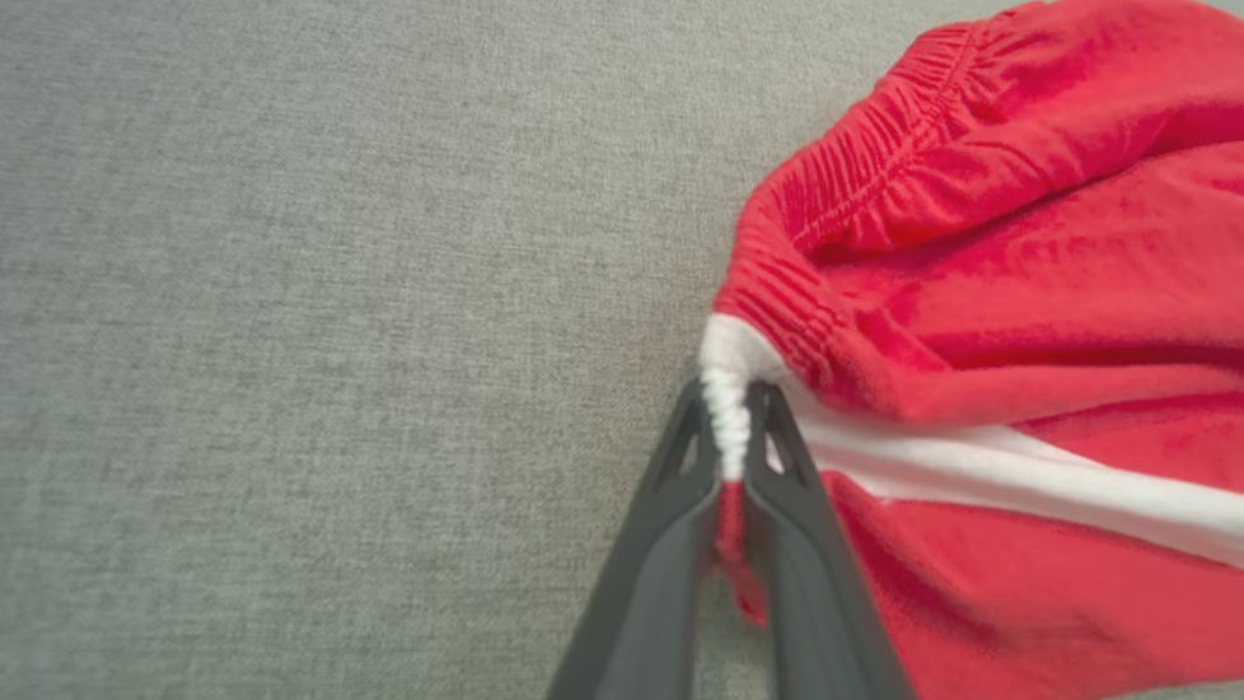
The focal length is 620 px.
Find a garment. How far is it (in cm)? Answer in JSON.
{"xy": [1111, 303], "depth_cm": 13.9}
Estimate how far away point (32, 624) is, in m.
0.091
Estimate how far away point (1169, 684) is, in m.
0.132
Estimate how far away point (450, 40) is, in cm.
18.1
